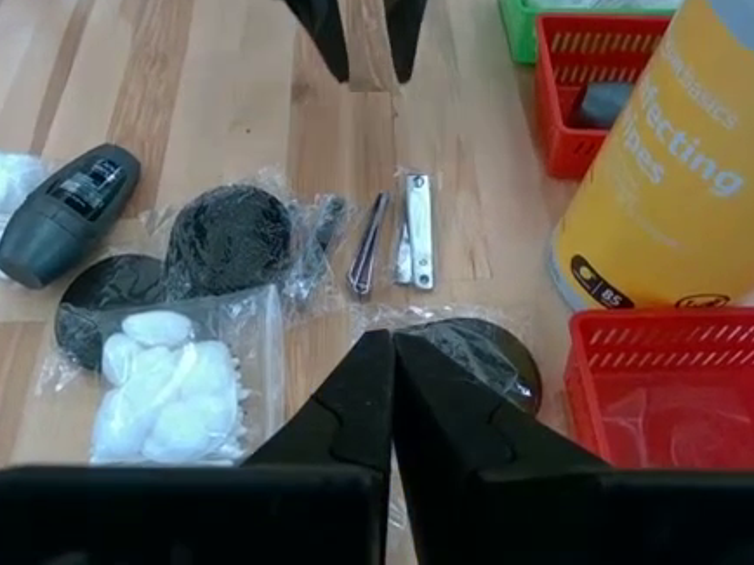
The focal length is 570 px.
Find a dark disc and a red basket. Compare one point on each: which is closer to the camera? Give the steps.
Dark disc: at (119, 285), depth ≈ 33.8 cm
Red basket: at (593, 46), depth ≈ 40.1 cm
Compare the depths: 33.8 < 40.1
Closer to the camera: dark disc
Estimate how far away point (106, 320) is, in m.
0.32
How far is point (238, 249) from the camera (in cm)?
33.8
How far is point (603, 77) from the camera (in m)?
0.42
